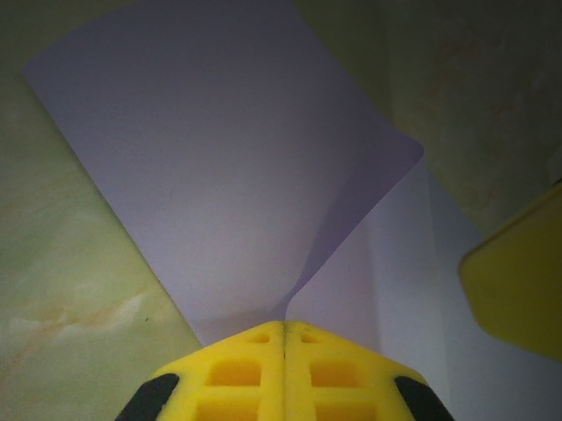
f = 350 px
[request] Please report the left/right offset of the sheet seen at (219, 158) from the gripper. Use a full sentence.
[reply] Laterally, the sheet seen at (219, 158) lies away from the gripper tips by 2.1cm to the left.
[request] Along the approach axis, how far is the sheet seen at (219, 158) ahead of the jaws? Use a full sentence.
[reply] The axial distance from the jaws to the sheet seen at (219, 158) is 3.6cm.
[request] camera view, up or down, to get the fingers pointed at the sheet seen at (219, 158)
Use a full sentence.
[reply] In the camera picture, the vertical way to aim at the sheet seen at (219, 158) is up.
